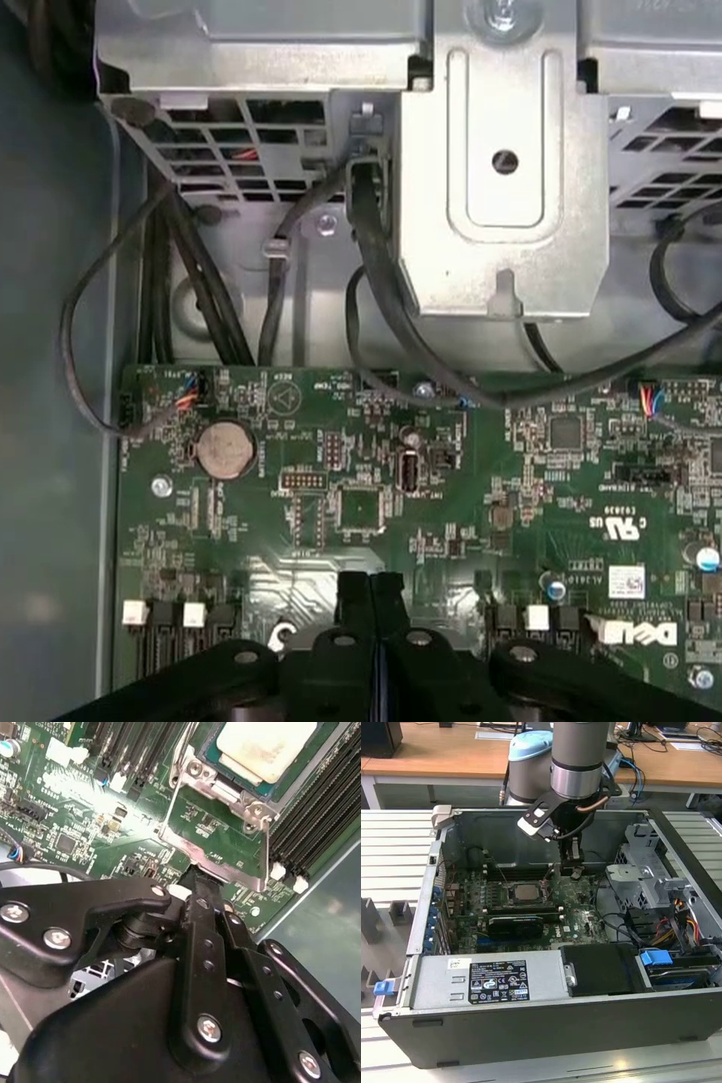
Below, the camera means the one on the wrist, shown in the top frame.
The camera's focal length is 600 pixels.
How far from the camera would you say the green motherboard at (462,497) is?
Answer: Maybe 216 mm.
Does the camera see the spot at (60,29) at a greater distance than the spot at (333,280)? True or false?
Answer: False
If you measured straight from the green motherboard at (462,497) to the spot at (521,549) with a ruler, what would you get?
Answer: I get 28 mm.
